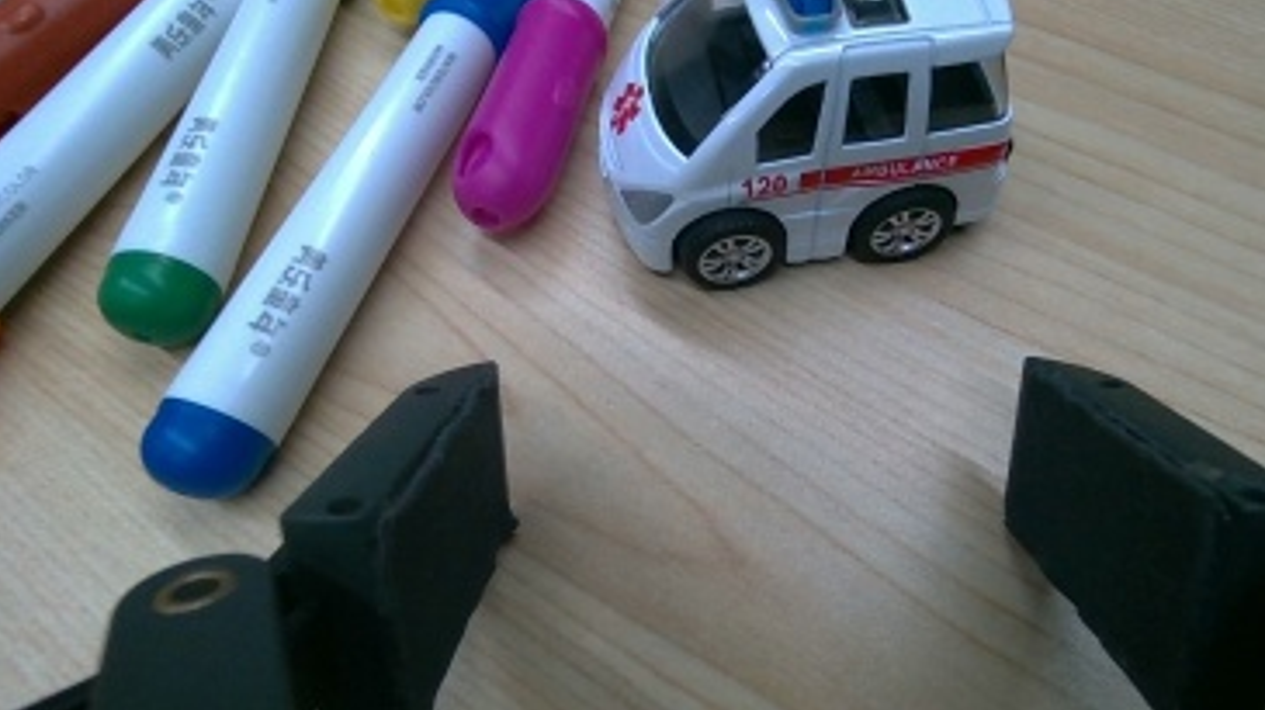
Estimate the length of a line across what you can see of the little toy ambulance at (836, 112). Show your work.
True size ≈ 6.1 cm
Edge pixels: (601, 112), (1010, 112)
Size in pixels = 1010 − 601 = 409 px
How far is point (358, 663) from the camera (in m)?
0.061
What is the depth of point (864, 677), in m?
0.094
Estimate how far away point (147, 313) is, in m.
0.108
